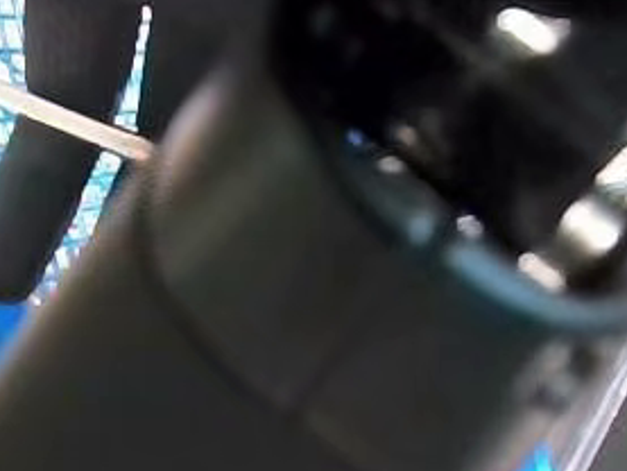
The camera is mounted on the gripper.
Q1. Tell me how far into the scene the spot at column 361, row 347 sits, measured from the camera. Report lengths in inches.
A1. 1.9 in

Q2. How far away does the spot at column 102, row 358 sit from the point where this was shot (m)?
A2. 0.049 m

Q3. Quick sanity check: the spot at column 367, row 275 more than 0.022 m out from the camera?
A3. yep

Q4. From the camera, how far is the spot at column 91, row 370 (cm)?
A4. 4.9 cm

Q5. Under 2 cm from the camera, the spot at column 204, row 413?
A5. nope

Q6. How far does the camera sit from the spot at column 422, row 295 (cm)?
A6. 4.7 cm

